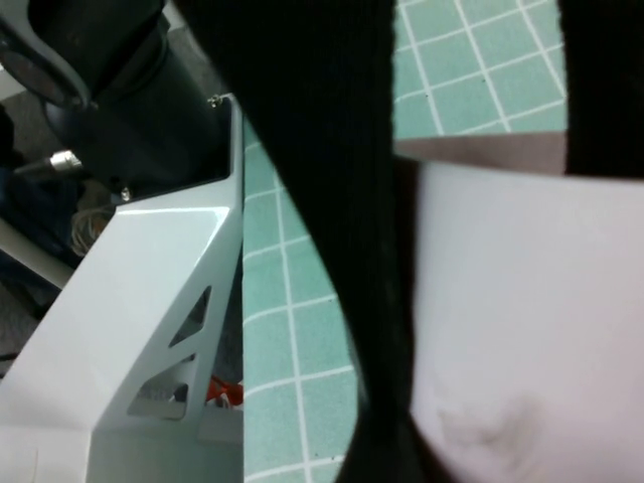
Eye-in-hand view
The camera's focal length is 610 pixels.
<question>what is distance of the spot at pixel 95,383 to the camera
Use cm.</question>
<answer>46.2 cm</answer>
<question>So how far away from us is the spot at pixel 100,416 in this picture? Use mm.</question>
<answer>466 mm</answer>
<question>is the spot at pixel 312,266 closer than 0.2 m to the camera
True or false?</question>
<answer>false</answer>
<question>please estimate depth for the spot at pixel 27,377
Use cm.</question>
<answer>48.2 cm</answer>
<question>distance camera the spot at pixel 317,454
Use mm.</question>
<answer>317 mm</answer>
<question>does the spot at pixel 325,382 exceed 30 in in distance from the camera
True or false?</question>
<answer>false</answer>
